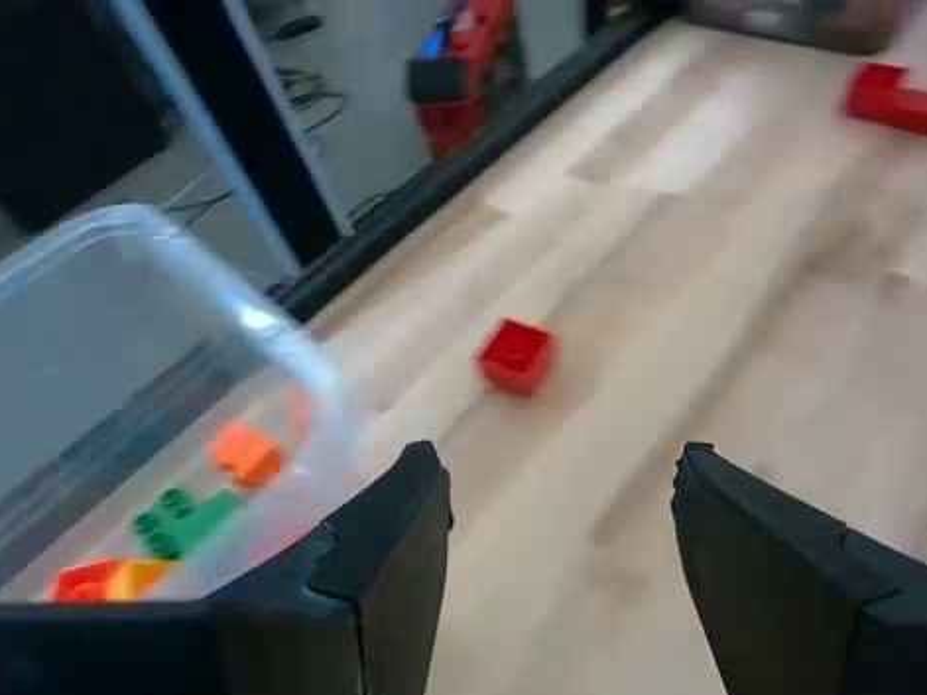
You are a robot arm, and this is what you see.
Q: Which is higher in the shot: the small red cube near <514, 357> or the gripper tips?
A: the small red cube near <514, 357>
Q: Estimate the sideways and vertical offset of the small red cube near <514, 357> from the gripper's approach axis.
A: 6mm left; 59mm down
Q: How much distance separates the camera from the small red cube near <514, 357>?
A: 339mm
